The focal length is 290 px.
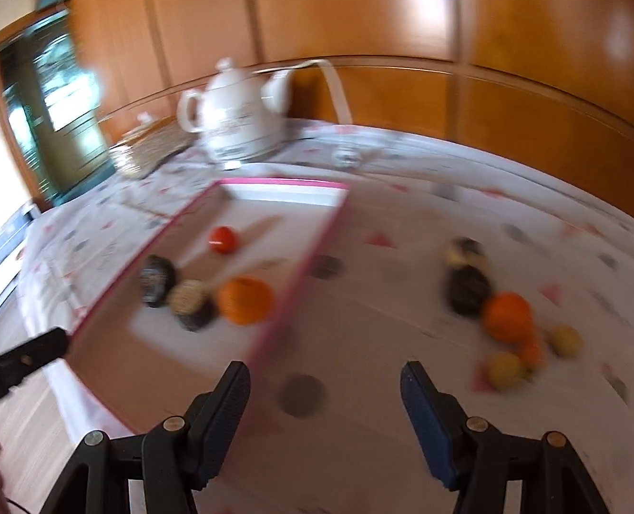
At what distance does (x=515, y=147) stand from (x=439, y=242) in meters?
0.245

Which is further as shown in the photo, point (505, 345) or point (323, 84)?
point (323, 84)

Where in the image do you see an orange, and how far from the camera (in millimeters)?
[507, 316], 175 millimeters

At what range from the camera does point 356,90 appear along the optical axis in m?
0.442

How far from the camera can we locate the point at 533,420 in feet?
0.447

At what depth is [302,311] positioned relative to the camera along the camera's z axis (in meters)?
0.227

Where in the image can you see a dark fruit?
(468, 289)

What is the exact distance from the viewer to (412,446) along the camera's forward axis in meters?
0.142

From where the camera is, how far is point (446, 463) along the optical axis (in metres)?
0.057

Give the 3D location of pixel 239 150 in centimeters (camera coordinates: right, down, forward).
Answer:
(-13.0, -18.1, 45.7)

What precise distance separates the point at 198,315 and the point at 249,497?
13.8 centimetres

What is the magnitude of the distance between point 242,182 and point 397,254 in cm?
21.7

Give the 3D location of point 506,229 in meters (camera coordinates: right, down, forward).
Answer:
(0.209, -0.036, 0.276)

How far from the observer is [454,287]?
21.0 centimetres

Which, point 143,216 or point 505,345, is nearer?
point 505,345

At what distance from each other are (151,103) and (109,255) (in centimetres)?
70.9

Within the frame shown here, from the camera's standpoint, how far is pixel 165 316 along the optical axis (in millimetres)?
237

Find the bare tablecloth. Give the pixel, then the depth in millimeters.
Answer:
(426,260), 259 millimeters

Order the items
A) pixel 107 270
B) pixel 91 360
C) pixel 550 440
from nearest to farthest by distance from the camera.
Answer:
pixel 550 440 < pixel 91 360 < pixel 107 270

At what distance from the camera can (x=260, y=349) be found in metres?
0.182
